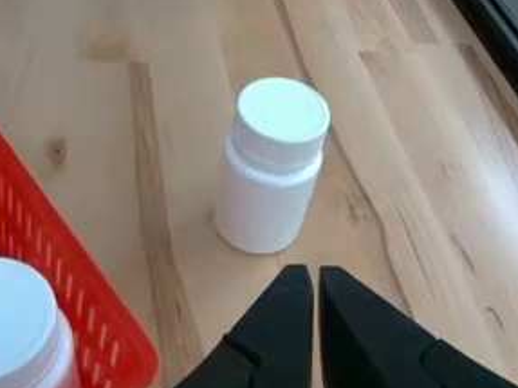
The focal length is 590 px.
Input: is the bottle at <271, 161> thinner than 2.1 centimeters across
Output: No
Input: Can u tell how long the bottle at <271, 161> is
(Unit: centimeters) Use a full sentence.
Output: The maximum extent of the bottle at <271, 161> is roughly 7.6 centimeters.
Input: How wide do my fingers need to spread to hold the cap at <284, 112> in centimeters? Use a full sentence.
Output: A grasp on the cap at <284, 112> requires a jaw opening of about 3.2 centimeters.
Input: the depth at the cap at <284, 112> in centimeters? Use a full sentence.
Output: The depth of the cap at <284, 112> is 21.9 centimeters.
